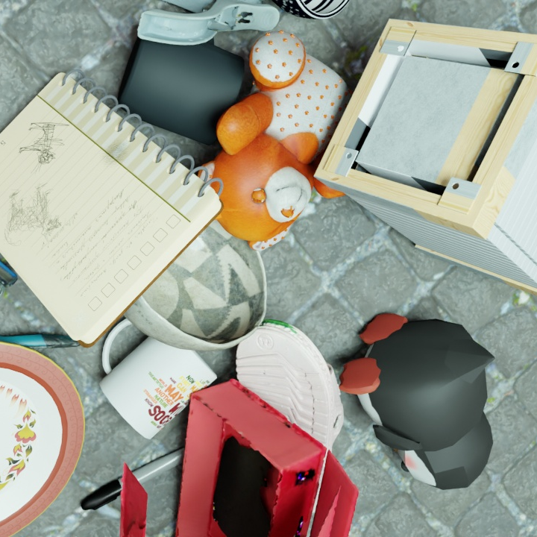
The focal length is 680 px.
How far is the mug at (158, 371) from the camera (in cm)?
67.7
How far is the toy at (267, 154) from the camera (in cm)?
60.5
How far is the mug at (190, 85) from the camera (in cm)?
63.1
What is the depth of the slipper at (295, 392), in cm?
69.8
